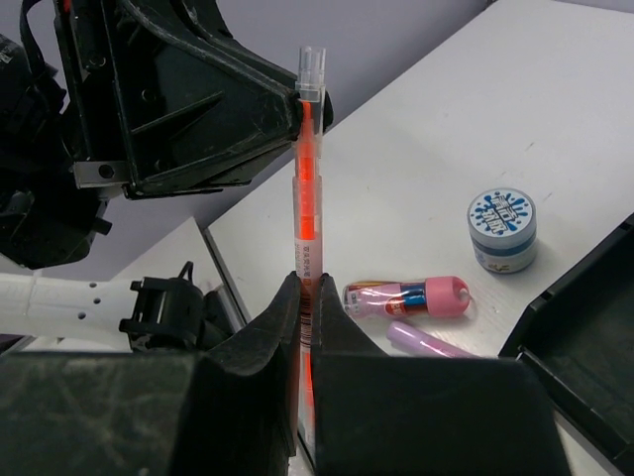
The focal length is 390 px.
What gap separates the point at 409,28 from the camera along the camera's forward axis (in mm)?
714

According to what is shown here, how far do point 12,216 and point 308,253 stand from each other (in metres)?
0.209

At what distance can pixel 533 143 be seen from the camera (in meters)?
0.500

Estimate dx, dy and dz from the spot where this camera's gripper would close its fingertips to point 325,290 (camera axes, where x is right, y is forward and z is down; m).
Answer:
(0.006, -0.024, -0.001)

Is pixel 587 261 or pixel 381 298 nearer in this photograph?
pixel 587 261

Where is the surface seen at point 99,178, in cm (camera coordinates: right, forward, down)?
(-9.2, 15.6, -2.3)

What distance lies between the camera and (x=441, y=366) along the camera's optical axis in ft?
0.109

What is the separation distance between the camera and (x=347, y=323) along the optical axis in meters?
0.096

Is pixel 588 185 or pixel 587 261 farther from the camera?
pixel 588 185

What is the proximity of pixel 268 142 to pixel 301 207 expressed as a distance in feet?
0.079

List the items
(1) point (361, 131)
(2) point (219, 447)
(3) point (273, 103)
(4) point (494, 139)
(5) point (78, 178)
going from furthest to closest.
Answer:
(1) point (361, 131) → (4) point (494, 139) → (5) point (78, 178) → (3) point (273, 103) → (2) point (219, 447)

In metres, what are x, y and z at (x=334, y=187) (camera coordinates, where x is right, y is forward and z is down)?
(0.014, 0.611, -0.074)

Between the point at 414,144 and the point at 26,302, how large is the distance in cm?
52.0

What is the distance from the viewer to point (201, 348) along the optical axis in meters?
0.446

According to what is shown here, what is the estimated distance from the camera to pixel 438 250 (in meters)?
0.472

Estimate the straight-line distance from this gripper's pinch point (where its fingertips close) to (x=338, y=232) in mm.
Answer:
408

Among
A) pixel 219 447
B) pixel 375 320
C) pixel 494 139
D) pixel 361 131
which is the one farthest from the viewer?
pixel 361 131

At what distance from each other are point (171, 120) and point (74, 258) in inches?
7.19

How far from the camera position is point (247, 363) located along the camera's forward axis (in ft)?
0.227

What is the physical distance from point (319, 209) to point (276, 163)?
0.616 m

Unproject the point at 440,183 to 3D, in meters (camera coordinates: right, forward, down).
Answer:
(0.155, 0.527, -0.069)

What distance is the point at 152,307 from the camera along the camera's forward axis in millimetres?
406

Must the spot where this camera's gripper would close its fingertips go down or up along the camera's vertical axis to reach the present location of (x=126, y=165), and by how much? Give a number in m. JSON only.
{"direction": "up", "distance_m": 0.049}

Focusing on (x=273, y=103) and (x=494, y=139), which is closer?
(x=273, y=103)

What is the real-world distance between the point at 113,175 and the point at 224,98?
6.2cm

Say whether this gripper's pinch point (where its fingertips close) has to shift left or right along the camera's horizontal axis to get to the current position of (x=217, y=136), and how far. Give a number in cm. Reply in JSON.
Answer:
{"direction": "left", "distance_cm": 3.4}

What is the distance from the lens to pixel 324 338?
0.285 ft
